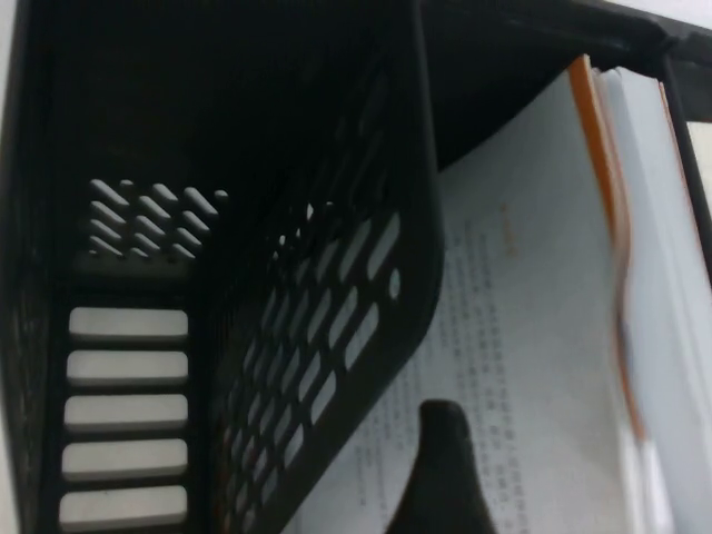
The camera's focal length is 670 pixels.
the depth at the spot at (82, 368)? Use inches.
13.4 in

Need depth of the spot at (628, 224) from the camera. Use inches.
7.2 in

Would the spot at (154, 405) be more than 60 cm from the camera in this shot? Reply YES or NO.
NO

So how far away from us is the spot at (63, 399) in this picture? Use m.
0.333 m

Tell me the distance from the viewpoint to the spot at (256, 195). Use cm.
26.9 cm

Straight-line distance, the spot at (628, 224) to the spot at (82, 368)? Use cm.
27.0 cm

